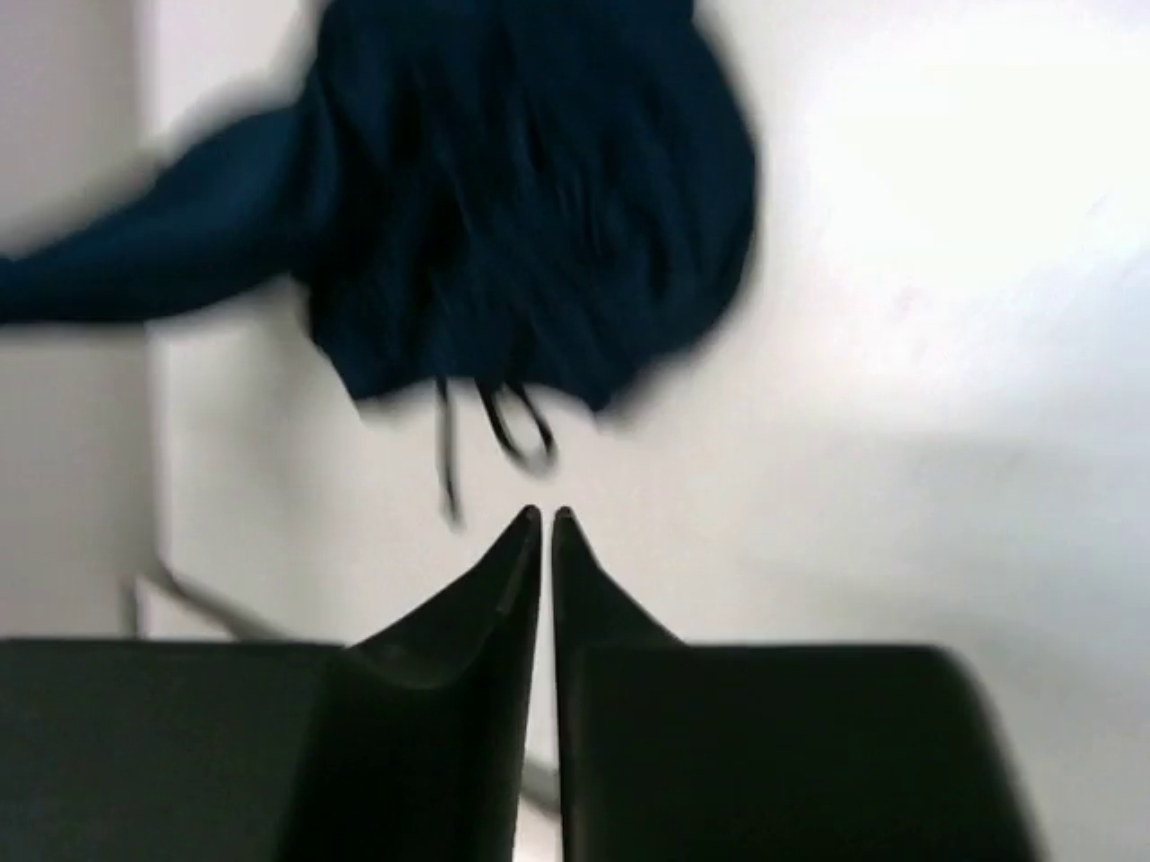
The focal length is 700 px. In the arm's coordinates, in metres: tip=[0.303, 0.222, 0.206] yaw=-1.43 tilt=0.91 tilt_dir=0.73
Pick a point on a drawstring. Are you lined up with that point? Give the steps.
Drawstring: pixel (536, 462)
Going straight down, the gripper lands at: (835, 425)
Offset right in the image: about -0.169 m
Offset up in the image: about -0.036 m
Image right, in the arm's axes = (cos(yaw), sin(yaw)) = (cos(-1.43), sin(-1.43)) = (0.140, -0.990)
Image up, in the arm's axes = (-sin(yaw), cos(yaw)) = (0.990, 0.140)
Move = offset right * image right + offset up * image up = -0.169 * (0.140, -0.990) + (-0.036) * (0.990, 0.140) = (-0.059, 0.162) m
New position = tip + move = (0.303, 0.222) + (-0.059, 0.162) = (0.244, 0.384) m
Distance to move = sqrt((-0.059)^2 + 0.162^2) = 0.172 m
Lined up (within 0.02 m)? 0.172 >= 0.02, so no
